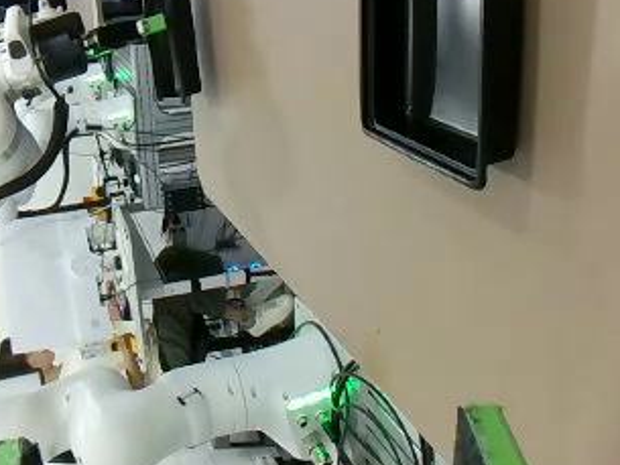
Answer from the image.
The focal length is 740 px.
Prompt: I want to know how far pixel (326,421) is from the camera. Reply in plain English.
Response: Pixel (326,421) sits 39.8 in from the camera.

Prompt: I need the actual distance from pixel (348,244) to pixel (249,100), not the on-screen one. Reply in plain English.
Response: The segment joining pixel (348,244) and pixel (249,100) has a length of 10.4 in.

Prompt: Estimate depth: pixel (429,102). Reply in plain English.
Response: In this image, the depth of pixel (429,102) is roughly 17.8 in.

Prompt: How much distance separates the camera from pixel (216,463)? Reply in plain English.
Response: Measured from the camera, pixel (216,463) is 135.8 in away.

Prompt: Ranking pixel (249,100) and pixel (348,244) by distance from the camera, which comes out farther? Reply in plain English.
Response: Of pixel (249,100) and pixel (348,244), the more distant from the viewpoint is pixel (249,100).

